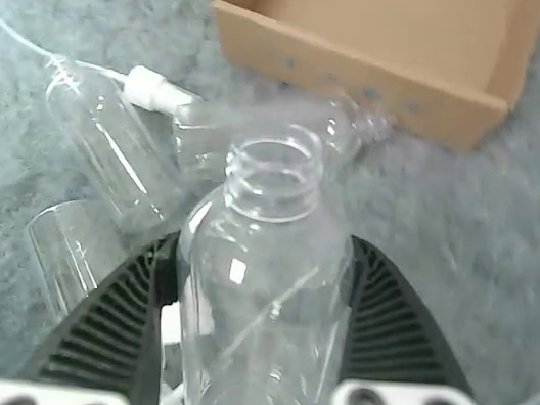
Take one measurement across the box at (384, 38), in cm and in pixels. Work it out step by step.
True size ≈ 17.3 cm
Edge pixels: (220, 38), (536, 38)
Size in pixels = 536 - 220 = 316 px
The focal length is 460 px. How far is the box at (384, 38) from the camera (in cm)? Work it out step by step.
Depth = focal length * true size / size in pixels = 460 * 17.3 / 316 = 25.2 cm
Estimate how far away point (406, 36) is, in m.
0.304
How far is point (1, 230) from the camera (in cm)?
27.3
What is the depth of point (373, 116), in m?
0.277
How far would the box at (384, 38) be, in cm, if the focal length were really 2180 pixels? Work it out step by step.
Depth = focal length * true size / size in pixels = 2180 * 17.3 / 316 = 119.3 cm
